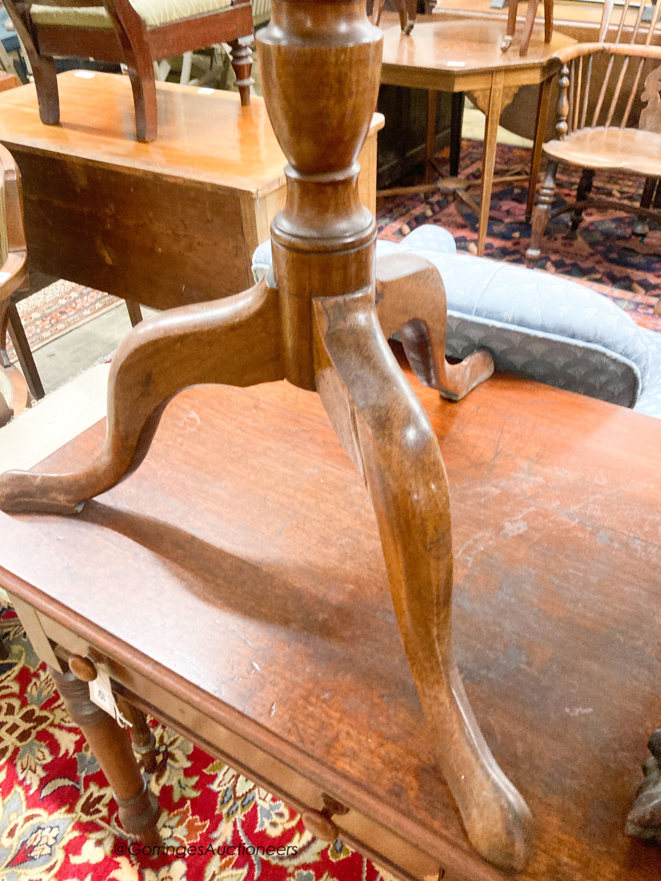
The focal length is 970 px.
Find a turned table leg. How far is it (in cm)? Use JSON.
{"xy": [112, 759], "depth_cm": 105.8}
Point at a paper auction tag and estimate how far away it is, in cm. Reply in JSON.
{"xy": [106, 698], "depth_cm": 93.2}
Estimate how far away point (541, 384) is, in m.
1.037
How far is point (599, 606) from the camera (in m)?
0.807
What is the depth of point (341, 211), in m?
0.724
